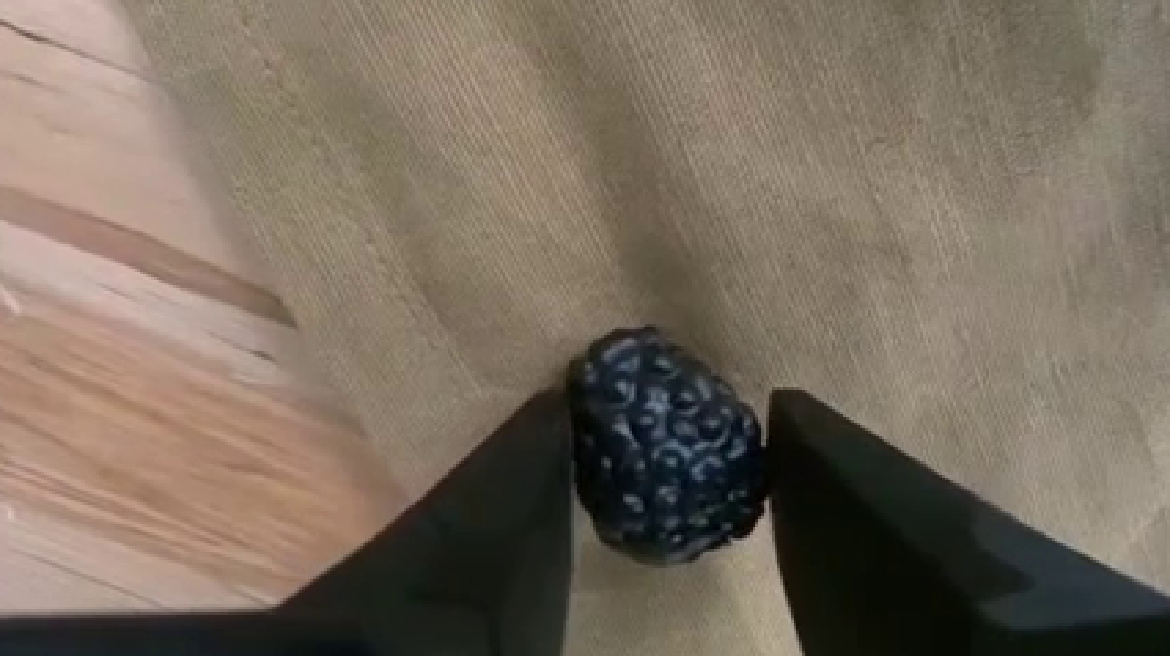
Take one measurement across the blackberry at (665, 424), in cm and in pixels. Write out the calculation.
True size ≈ 2.6 cm
Edge pixels: (655, 328), (681, 560)
Size in pixels = √((681 - 655)² + (560 - 328)²) = 233 px
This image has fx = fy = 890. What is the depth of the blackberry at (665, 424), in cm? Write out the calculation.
Depth = focal length · true size / size in pixels = 890 · 2.6 / 233 = 9.9 cm
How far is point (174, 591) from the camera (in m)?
0.13
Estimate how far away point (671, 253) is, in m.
0.10
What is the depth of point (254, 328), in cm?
11.4
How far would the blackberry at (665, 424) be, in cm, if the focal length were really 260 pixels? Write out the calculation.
Depth = focal length · true size / size in pixels = 260 · 2.6 / 233 = 2.9 cm
